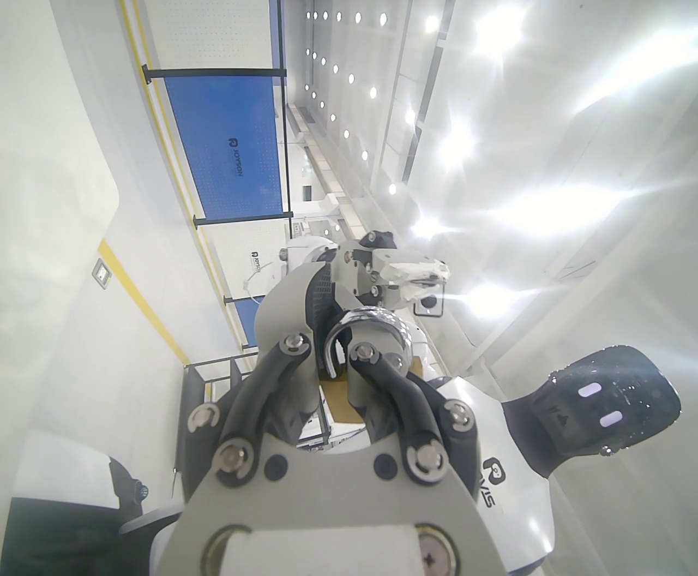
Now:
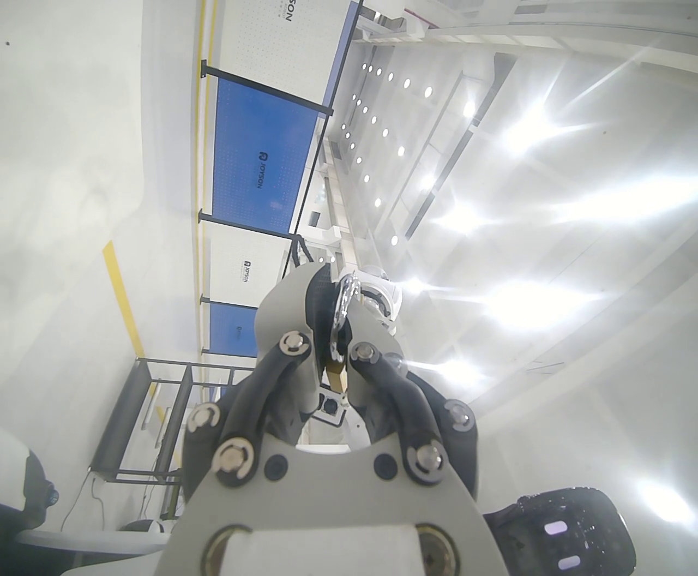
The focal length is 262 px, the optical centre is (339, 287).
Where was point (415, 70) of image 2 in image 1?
[362, 1]
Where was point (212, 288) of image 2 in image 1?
[231, 287]
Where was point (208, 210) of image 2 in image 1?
[201, 214]
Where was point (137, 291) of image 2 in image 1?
[162, 306]
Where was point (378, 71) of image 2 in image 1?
[324, 15]
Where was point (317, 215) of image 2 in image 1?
[309, 188]
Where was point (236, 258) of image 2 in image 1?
[243, 252]
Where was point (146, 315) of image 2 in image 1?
[179, 326]
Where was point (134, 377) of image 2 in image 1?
[188, 383]
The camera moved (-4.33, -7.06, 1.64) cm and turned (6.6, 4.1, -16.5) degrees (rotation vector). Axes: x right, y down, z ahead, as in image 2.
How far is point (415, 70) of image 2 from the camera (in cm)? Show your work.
Match in image 1: (362, 1)
Lens distortion: too large to triangulate
Depth by eye ≈ 684.0 cm
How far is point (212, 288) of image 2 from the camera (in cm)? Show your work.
Match in image 1: (231, 287)
Lens distortion: small
Without the rotation = (231, 287) rotated by (-6.6, -4.1, 16.5) degrees = (209, 283)
Parallax in y = 283 - 288 = -5 px, too small to triangulate
Depth by eye ≈ 396.6 cm
